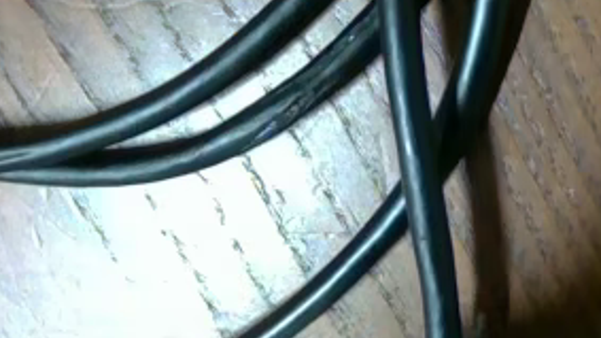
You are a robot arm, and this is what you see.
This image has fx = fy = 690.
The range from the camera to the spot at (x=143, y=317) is 4.3 inches.
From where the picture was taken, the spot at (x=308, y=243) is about 3.8 inches away.
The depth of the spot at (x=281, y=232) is 3.8 inches.
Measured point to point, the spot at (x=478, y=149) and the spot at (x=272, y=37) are 1.2 inches apart.
